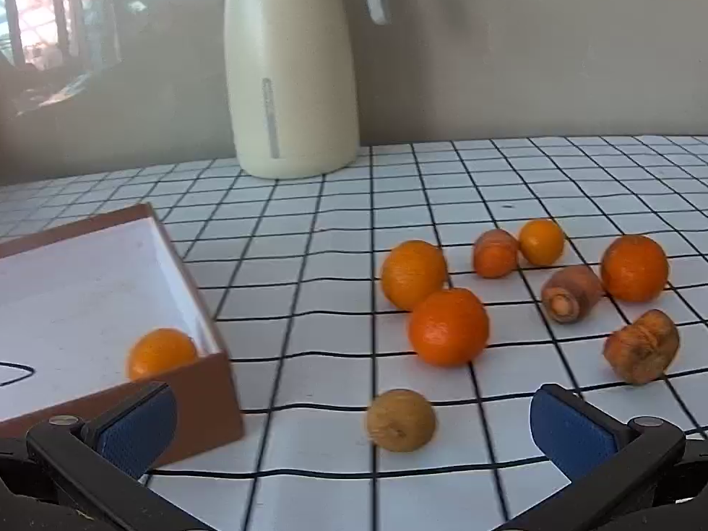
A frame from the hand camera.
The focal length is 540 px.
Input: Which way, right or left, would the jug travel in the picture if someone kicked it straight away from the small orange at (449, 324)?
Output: left
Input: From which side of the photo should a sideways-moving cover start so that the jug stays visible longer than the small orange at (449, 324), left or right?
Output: right
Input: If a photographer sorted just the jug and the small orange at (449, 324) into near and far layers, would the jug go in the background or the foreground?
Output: the background
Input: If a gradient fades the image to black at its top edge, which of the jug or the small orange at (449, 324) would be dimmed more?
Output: the jug
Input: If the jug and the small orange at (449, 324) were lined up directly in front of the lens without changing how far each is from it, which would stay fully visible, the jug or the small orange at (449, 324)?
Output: the small orange
